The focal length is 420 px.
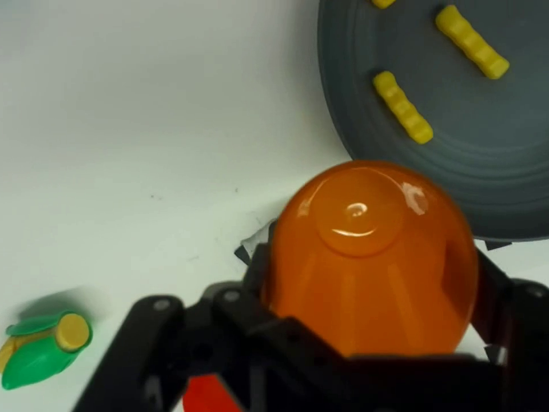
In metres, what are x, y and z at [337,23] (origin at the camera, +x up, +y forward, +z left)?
(0.105, 0.241, -0.036)

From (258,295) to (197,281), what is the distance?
21.4cm

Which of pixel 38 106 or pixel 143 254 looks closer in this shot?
pixel 38 106

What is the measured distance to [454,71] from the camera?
10.53 inches

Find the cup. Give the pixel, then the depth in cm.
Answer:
(368, 274), 15.2 cm

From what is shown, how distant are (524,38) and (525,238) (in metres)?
0.12

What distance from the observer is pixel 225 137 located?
0.947ft

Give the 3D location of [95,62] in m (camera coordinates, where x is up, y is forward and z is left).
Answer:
(0.093, 0.273, 0.116)

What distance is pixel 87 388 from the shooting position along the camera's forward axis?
0.09m

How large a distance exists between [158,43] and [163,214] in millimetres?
118

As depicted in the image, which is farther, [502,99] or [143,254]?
[143,254]

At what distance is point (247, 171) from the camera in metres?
0.30

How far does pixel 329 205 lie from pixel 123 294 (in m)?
0.24

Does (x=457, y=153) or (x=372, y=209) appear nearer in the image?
(x=372, y=209)

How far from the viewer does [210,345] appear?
0.375 ft

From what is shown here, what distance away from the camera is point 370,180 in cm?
15.2

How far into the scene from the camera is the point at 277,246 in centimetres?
15.0

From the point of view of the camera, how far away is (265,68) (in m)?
0.27
